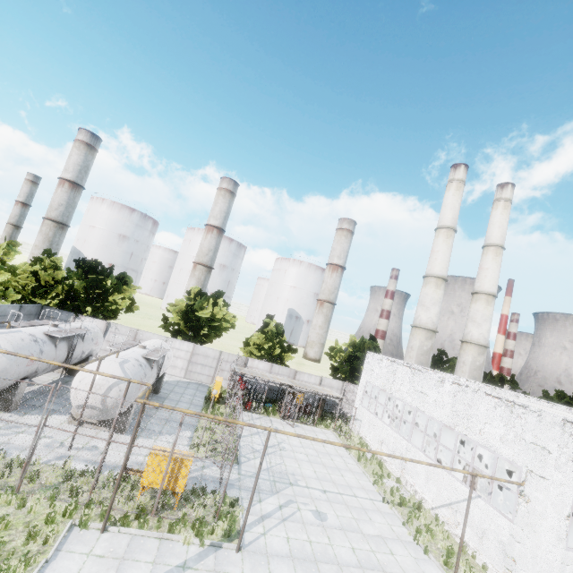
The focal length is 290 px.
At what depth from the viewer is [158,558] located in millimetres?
9562

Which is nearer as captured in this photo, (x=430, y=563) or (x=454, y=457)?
(x=430, y=563)

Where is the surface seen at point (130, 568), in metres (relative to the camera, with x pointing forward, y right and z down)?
(8.98, -4.90, 8.83)

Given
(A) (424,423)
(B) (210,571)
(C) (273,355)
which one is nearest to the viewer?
(B) (210,571)

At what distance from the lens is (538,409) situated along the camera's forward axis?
13.3 meters

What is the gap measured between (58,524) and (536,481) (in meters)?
18.9

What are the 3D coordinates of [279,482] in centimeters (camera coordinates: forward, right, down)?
(1605, -38, 1096)

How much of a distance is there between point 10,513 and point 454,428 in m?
21.0

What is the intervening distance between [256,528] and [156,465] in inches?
197

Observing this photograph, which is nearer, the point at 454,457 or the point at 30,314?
the point at 454,457

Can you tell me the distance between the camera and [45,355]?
17000mm

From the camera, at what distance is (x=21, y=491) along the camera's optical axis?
10648 millimetres

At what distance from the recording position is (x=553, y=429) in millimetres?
12500

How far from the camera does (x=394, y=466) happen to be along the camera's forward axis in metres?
21.4

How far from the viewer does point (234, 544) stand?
10781 mm

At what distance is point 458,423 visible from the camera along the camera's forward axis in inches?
674

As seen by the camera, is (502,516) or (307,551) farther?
(502,516)

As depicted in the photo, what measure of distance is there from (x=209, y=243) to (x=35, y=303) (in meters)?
49.6

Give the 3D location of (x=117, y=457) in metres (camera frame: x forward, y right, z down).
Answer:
(14.18, -8.35, 8.49)

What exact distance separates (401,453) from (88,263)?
3287 centimetres

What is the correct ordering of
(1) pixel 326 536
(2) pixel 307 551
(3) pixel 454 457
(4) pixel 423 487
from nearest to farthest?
(2) pixel 307 551 → (1) pixel 326 536 → (3) pixel 454 457 → (4) pixel 423 487

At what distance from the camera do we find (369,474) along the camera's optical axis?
789 inches

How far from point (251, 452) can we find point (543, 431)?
50.8 ft
